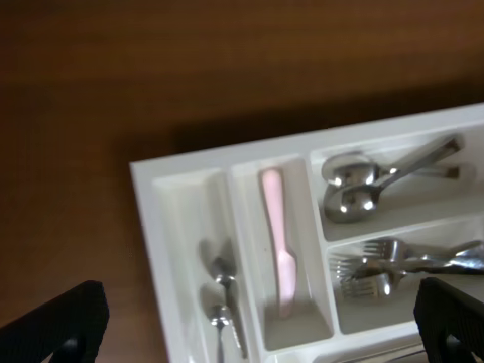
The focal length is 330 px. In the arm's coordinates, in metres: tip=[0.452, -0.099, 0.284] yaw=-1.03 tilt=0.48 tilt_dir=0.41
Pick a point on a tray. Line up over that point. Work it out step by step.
Tray: pixel (201, 206)
Going straight down, the gripper lands at: (246, 216)
Error right in the picture ≈ -0.052 m
Error up in the picture ≈ 0.012 m
Picture right, in the arm's axes = (cos(yaw), sin(yaw)) = (cos(-1.03), sin(-1.03)) = (0.515, -0.857)
Picture up, in the arm's axes = (-sin(yaw), cos(yaw)) = (0.857, 0.515)
Move = error right × picture right + error up × picture up = -0.052 × (0.515, -0.857) + 0.012 × (0.857, 0.515) = (-0.016, 0.051) m
Target = tip + move = (0.452, -0.099) + (-0.016, 0.051) = (0.436, -0.048) m
Length of the move = √((-0.016)² + 0.051²) = 0.053 m
Lined up already (within 0.02 m)? 0.053 ≥ 0.02, so no
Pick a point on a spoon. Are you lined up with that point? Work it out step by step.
Spoon: pixel (351, 202)
Going straight down, the gripper lands at: (246, 216)
Error right in the picture ≈ 0.122 m
Error up in the picture ≈ 0.018 m
Picture right, in the arm's axes = (cos(yaw), sin(yaw)) = (cos(-1.03), sin(-1.03)) = (0.515, -0.857)
Picture up, in the arm's axes = (-sin(yaw), cos(yaw)) = (0.857, 0.515)
Move = error right × picture right + error up × picture up = 0.122 × (0.515, -0.857) + 0.018 × (0.857, 0.515) = (0.078, -0.095) m
Target = tip + move = (0.452, -0.099) + (0.078, -0.095) = (0.530, -0.194) m
Length of the move = √(0.078² + (-0.095)²) = 0.123 m
Lined up (within 0.02 m)? 0.123 ≥ 0.02, so no
